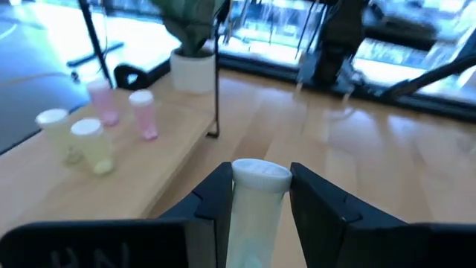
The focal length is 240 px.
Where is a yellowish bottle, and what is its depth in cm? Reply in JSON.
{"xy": [93, 142], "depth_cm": 23.8}
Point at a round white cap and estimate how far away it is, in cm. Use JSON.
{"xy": [86, 127], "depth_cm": 23.6}
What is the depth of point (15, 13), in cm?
304.5
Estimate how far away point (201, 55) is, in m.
0.488
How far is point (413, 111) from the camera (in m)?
0.525
